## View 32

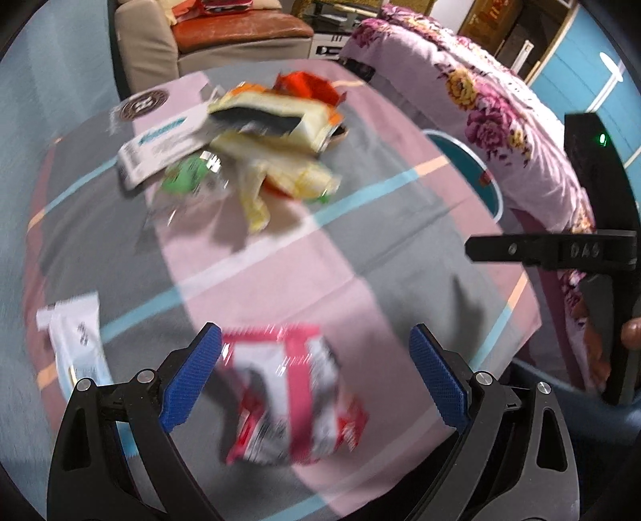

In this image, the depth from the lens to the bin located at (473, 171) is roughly forty-five centimetres.
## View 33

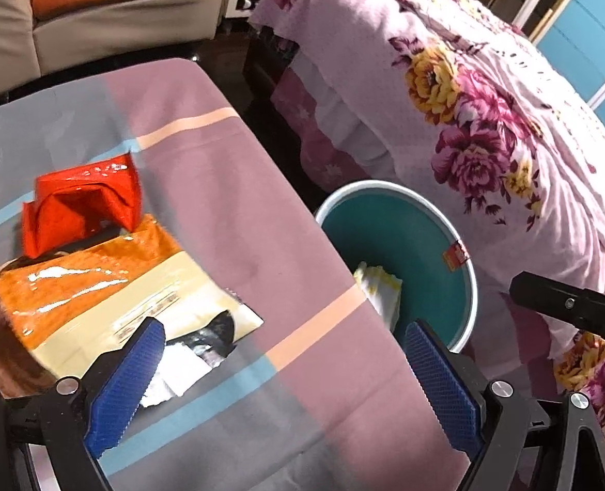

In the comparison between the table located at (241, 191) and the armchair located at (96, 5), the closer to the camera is the table.
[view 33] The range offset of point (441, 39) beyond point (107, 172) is twenty-six centimetres.
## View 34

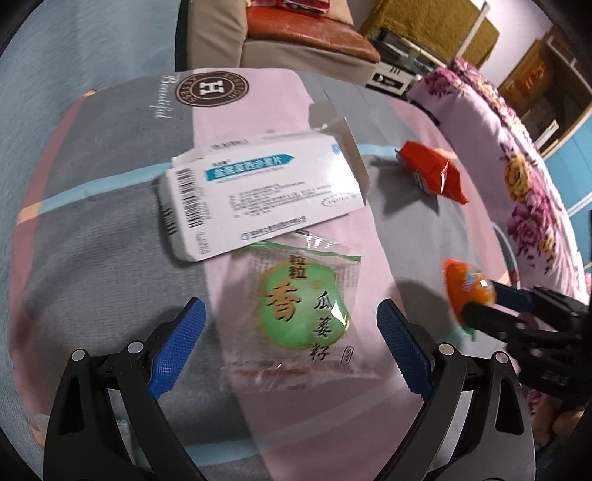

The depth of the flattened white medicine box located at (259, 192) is fourteen centimetres.
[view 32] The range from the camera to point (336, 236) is twenty-two centimetres.
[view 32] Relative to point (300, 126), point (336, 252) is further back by three centimetres.
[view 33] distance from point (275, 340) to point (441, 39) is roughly fifty-seven centimetres
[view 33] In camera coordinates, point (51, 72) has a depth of sixty-six centimetres.
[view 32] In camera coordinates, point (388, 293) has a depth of twenty-one centimetres.
